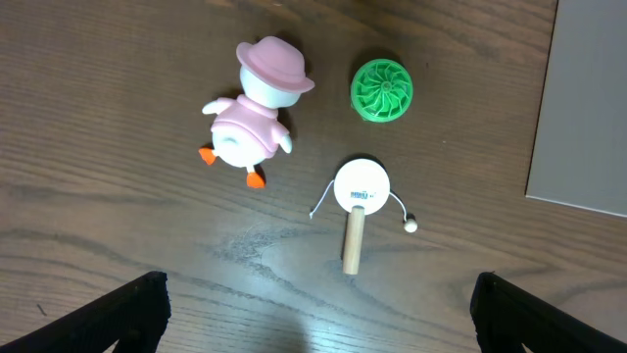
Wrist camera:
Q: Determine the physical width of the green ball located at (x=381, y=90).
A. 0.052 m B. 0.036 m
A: A
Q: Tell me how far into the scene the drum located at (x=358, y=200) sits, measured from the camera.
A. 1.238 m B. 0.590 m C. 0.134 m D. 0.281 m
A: D
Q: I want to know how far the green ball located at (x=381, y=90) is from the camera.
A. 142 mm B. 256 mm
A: B
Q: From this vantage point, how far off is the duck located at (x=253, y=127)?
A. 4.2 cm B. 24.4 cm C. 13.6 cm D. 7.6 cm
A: B
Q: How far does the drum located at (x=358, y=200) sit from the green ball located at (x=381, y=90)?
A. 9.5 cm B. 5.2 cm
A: A
